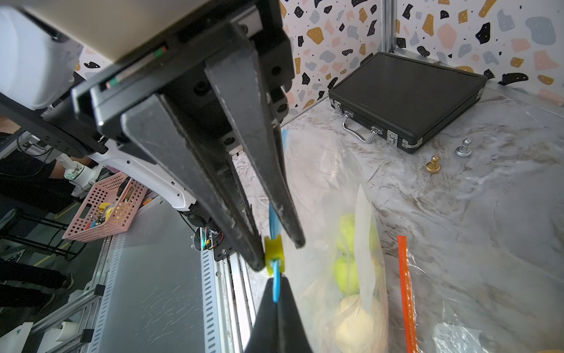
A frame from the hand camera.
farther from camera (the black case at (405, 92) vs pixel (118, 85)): black case at (405, 92)
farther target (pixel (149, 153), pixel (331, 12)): pixel (331, 12)
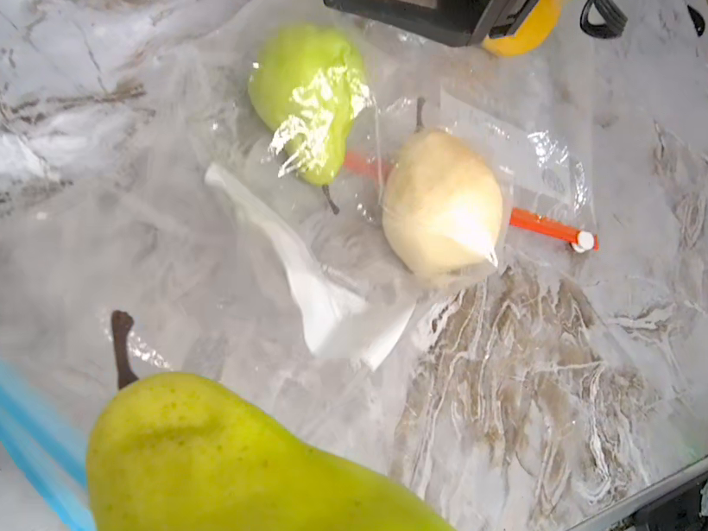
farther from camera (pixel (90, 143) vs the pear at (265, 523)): pixel (90, 143)
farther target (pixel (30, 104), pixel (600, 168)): pixel (600, 168)
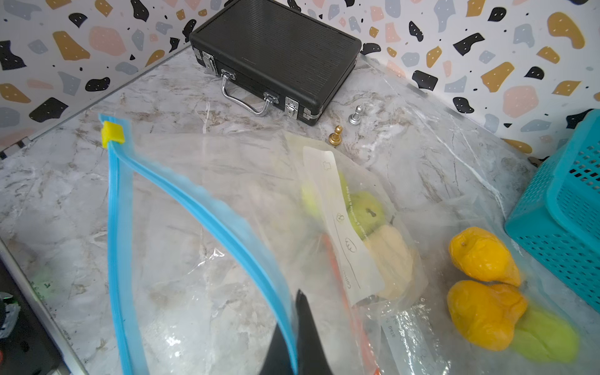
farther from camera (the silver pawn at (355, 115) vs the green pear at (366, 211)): silver pawn
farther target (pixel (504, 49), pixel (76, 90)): pixel (76, 90)
